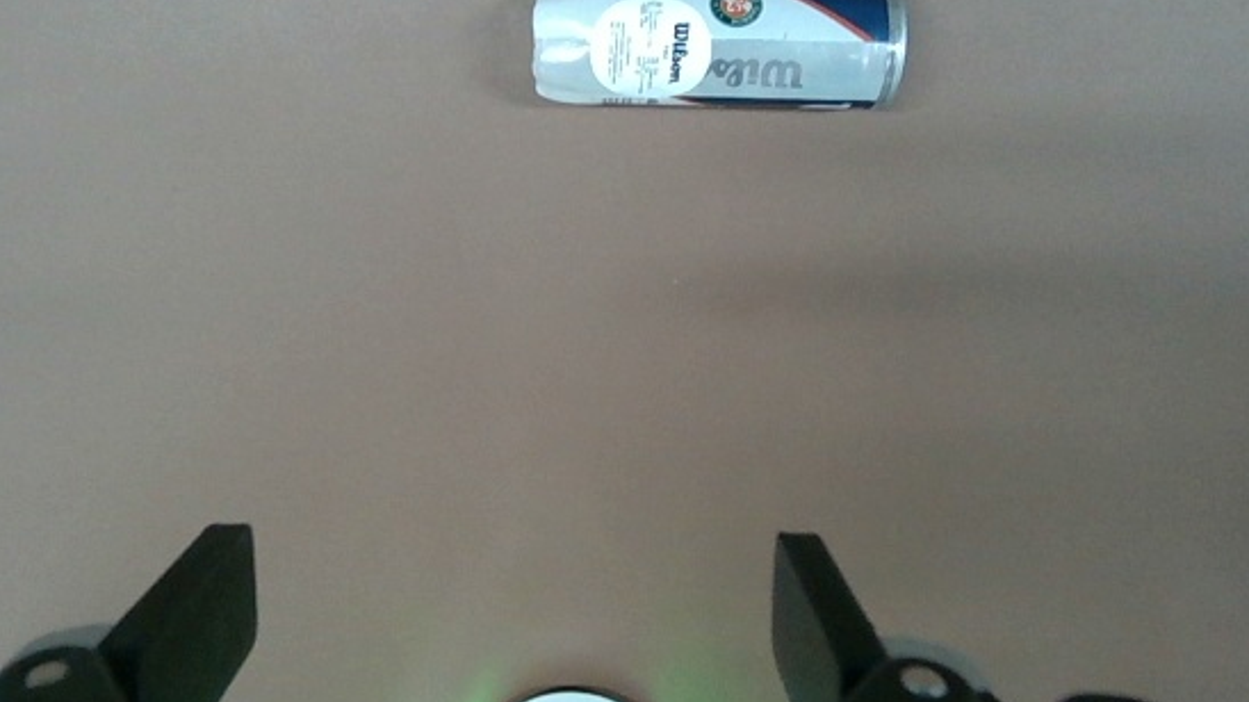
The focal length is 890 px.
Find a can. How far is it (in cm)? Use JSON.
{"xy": [618, 44], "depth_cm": 51.1}
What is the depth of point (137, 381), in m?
0.657
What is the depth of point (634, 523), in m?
0.670
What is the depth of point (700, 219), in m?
0.609
